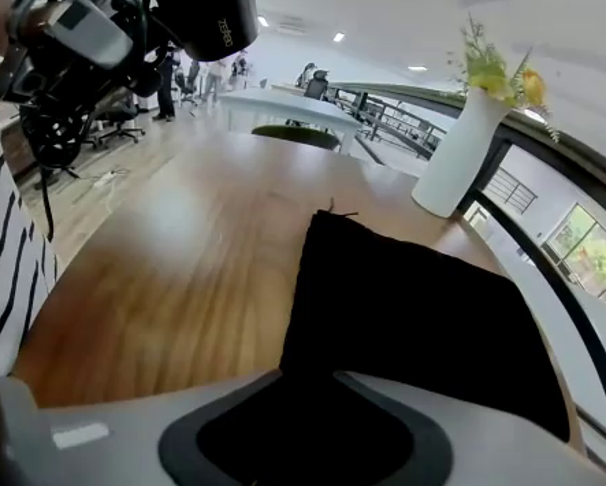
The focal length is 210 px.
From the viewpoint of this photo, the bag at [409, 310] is 149 millimetres away.
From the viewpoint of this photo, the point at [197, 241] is 186 millimetres away.
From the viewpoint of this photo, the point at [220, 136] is 454 millimetres away.
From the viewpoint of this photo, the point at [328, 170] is 402 millimetres away.
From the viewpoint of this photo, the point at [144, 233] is 180 millimetres away.
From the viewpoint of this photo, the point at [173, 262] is 163 millimetres away.
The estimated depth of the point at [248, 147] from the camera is 416 millimetres.
